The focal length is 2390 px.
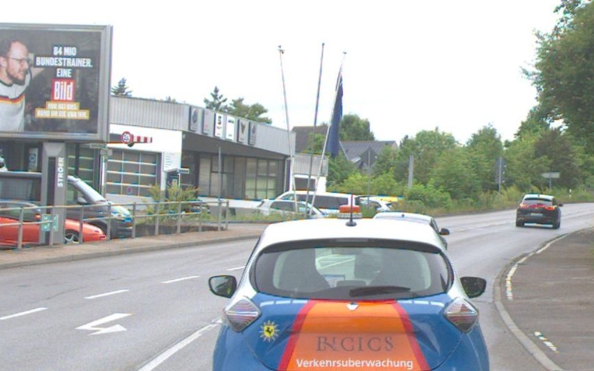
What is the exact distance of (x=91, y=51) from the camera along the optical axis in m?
58.5

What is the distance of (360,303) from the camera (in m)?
13.8

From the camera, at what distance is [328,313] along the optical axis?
13.8 m

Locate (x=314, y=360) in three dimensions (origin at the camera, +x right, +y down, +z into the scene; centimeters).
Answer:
(10, 100, 1365)

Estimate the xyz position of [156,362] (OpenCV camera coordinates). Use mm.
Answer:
(-1408, 1767, 23937)

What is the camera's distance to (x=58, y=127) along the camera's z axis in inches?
2302

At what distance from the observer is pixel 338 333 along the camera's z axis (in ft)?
44.9

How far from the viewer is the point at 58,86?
5859 cm

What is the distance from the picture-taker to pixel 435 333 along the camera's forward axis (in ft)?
44.5

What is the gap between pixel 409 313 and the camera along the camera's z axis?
45.2 feet

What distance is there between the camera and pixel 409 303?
13803 millimetres
